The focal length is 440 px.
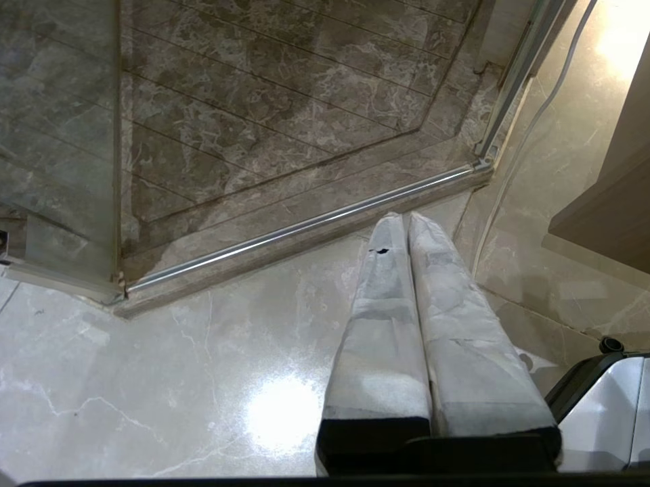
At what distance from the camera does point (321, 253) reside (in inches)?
22.93

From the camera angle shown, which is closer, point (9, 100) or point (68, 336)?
point (68, 336)

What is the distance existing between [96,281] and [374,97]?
42.8 cm

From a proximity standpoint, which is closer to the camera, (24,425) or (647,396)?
(647,396)

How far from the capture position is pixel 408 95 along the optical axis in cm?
63.6

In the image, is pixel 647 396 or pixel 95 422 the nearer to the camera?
pixel 647 396

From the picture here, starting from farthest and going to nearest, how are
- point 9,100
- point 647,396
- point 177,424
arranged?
1. point 9,100
2. point 177,424
3. point 647,396

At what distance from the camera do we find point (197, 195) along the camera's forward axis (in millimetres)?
601

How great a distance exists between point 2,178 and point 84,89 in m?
0.161

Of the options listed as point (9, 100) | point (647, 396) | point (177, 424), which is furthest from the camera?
point (9, 100)

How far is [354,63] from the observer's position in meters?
0.652

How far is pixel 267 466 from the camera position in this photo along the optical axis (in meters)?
0.509

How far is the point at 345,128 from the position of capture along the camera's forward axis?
2.047 feet

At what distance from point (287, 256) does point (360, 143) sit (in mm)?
188

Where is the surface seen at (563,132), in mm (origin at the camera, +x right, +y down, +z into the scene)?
(351, -165, 628)

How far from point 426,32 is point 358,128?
196 mm

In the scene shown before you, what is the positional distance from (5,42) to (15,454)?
564 millimetres

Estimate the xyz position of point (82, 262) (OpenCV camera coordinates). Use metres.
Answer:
(-0.283, 0.023, 0.535)

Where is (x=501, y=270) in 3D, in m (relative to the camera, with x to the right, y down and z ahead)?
(0.230, 0.035, 0.567)

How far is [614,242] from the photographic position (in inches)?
14.04

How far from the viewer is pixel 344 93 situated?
25.19 inches

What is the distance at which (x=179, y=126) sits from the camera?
632 millimetres

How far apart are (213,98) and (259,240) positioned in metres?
0.232
